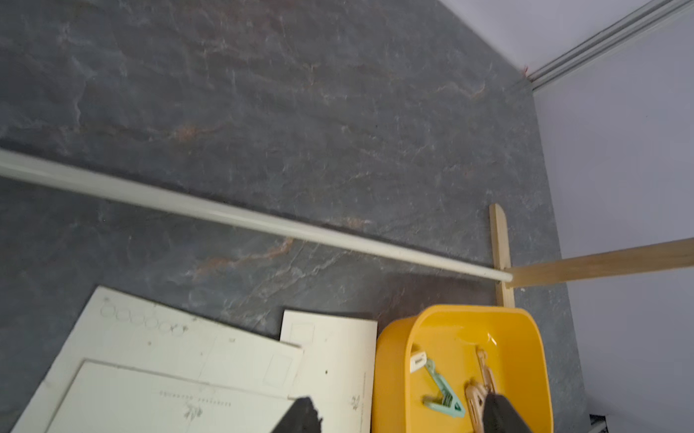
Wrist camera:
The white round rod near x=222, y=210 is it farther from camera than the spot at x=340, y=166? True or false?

false

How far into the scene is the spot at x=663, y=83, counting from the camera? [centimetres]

Looks like 56.7 centimetres.

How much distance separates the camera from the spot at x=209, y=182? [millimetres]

Close to 285 millimetres.

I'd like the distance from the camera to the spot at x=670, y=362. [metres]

Roughly 0.508 metres.

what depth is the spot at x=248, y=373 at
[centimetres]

Maybe 25.9 centimetres.

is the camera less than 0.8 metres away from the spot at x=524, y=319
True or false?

true

